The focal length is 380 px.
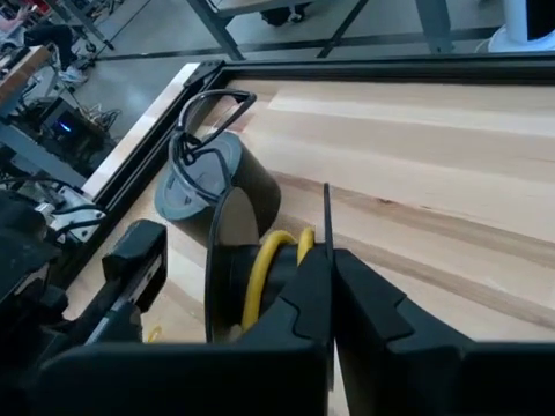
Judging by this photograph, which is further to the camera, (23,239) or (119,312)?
(119,312)

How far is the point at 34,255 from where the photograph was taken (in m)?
0.140

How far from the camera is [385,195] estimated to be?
32.8 cm

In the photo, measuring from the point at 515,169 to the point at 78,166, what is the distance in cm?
237.6

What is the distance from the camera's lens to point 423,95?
1.209ft

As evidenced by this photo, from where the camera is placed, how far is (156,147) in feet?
1.858

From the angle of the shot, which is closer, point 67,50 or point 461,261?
point 461,261

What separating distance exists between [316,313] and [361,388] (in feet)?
0.070

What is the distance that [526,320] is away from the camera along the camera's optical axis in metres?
0.222

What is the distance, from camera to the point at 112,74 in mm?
3638

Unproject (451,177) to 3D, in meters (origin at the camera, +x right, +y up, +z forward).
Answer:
(0.144, 0.025, 0.302)

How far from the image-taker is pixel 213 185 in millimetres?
338

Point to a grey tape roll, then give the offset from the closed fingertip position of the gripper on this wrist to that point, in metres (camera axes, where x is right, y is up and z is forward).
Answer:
(204, 185), offset (-0.082, 0.038, 0.235)

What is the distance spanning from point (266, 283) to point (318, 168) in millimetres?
291

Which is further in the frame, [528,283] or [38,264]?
[528,283]

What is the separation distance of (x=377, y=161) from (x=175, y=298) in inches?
9.78

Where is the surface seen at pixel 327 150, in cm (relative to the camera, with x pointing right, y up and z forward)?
(5.4, 6.1, 39.7)

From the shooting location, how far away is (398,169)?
336 mm
